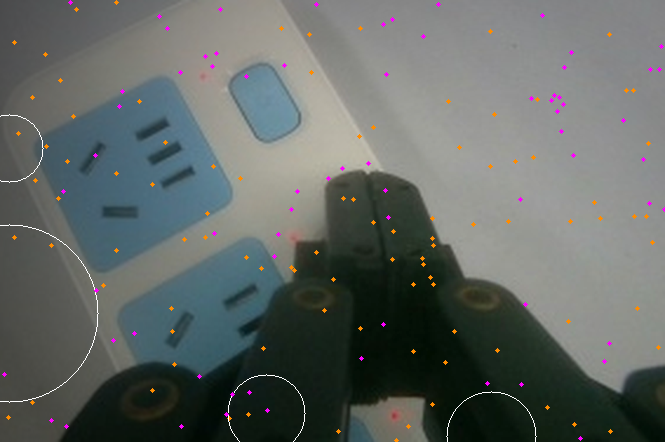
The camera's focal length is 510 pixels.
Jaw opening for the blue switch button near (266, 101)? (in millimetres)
12
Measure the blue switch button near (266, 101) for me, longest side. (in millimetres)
18
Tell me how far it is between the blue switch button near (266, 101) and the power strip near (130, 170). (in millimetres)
34
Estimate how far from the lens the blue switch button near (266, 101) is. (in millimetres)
117
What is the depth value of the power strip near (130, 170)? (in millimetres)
113
